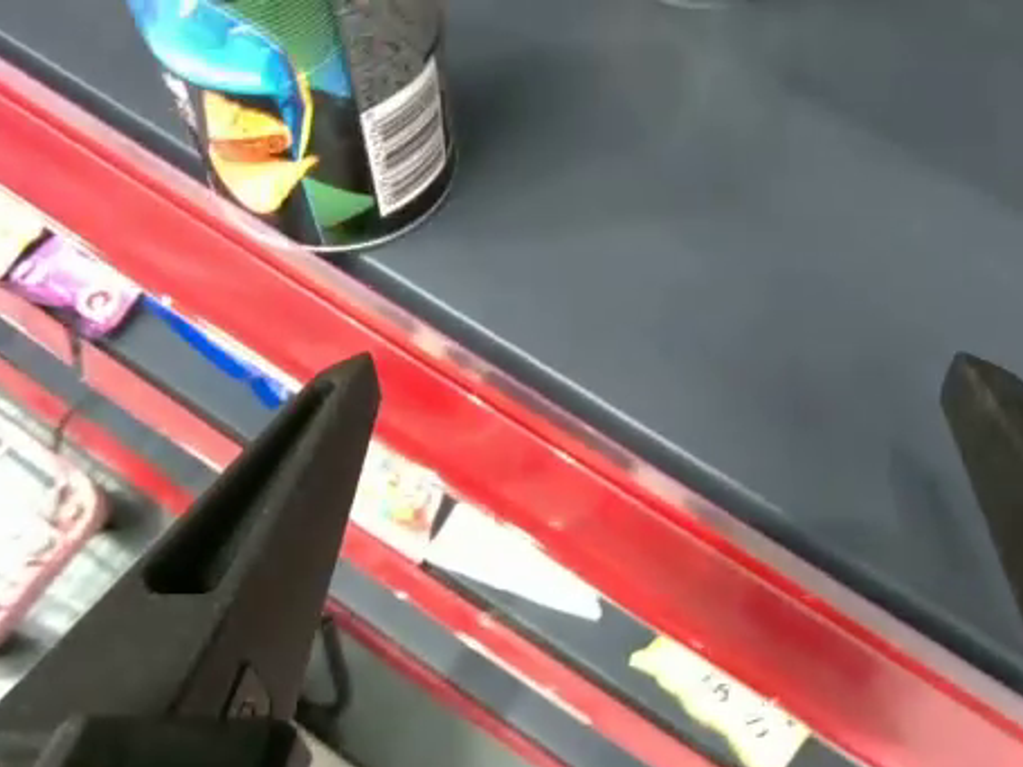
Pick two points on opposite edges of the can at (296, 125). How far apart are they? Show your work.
Actual span ≈ 6.0 cm
Opposite edges: (189, 125), (450, 125)
Apparent span = 450 − 189 = 261 px
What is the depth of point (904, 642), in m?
0.170
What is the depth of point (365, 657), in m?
0.956
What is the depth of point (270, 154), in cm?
16.6
